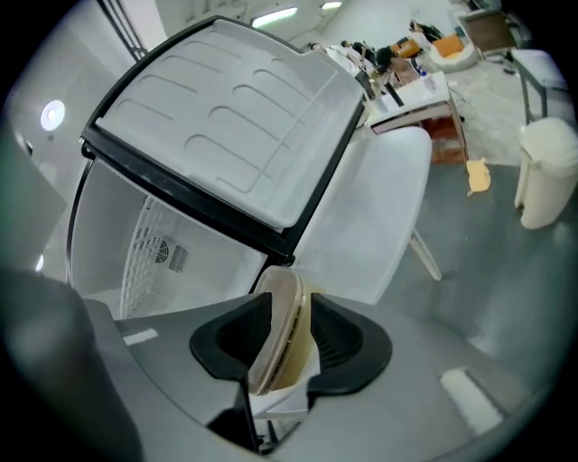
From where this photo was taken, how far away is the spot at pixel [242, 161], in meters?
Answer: The camera is 0.174 meters from the spot at pixel [242, 161].
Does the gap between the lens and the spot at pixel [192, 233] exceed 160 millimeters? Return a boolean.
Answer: True
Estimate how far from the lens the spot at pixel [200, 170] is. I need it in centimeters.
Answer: Looks like 15.1 centimeters.
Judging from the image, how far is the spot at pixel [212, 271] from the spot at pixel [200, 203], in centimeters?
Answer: That's roughly 33.4 centimeters.
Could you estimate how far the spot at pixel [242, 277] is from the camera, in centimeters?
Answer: Its depth is about 30.3 centimeters.
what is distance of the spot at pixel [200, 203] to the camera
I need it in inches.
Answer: Looks like 6.2 inches.
